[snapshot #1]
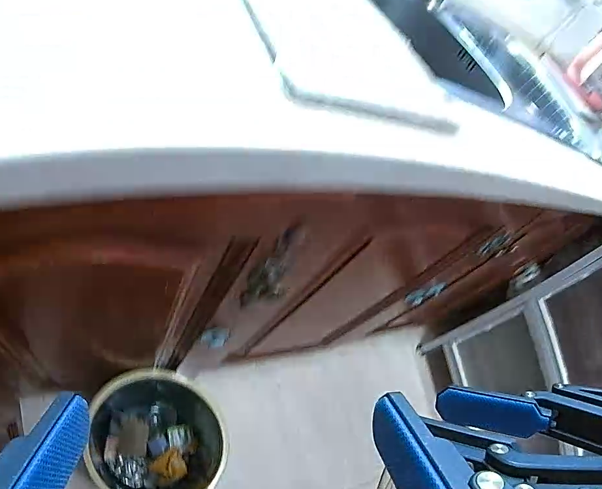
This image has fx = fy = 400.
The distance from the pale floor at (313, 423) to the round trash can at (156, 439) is 385 millimeters.
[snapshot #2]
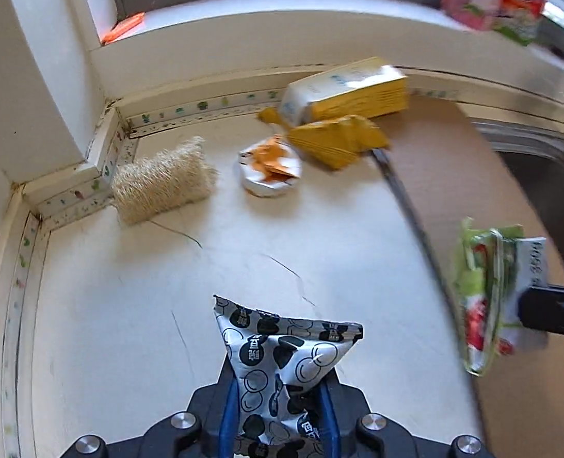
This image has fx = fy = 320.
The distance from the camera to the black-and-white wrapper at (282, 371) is 91 millimeters.
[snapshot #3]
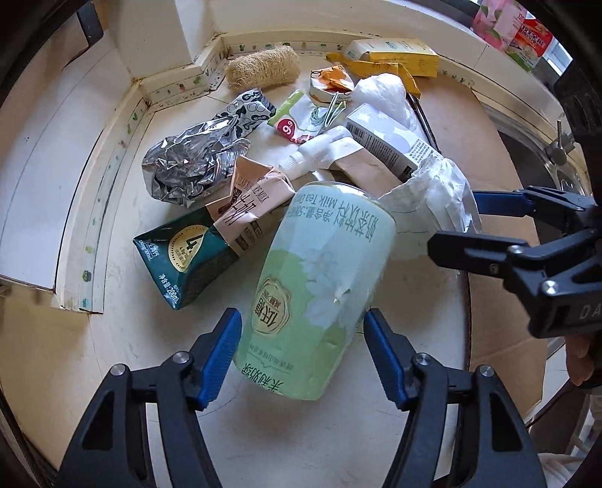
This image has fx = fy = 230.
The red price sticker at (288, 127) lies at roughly 185 millimeters from the camera.
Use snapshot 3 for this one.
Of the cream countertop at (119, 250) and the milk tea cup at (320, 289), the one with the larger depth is the cream countertop.
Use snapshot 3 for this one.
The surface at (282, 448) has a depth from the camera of 127 millimeters.
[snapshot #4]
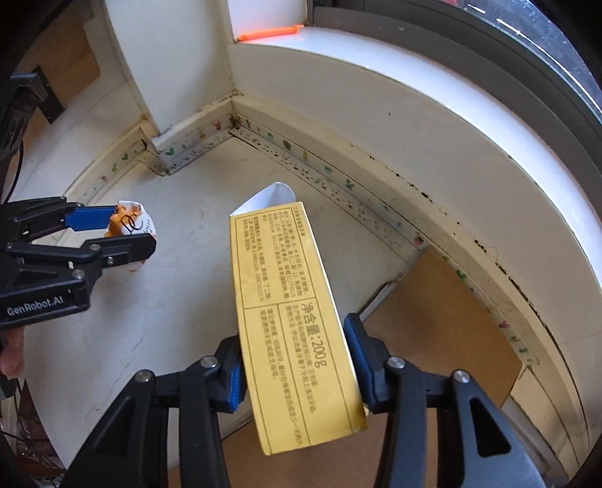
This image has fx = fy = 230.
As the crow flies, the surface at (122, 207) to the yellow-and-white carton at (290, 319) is 137 millimeters.
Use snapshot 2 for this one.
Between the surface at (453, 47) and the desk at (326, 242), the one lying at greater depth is the surface at (453, 47).
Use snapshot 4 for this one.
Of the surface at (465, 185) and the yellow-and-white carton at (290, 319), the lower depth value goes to the yellow-and-white carton at (290, 319).
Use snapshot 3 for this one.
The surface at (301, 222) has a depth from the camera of 107 millimeters.
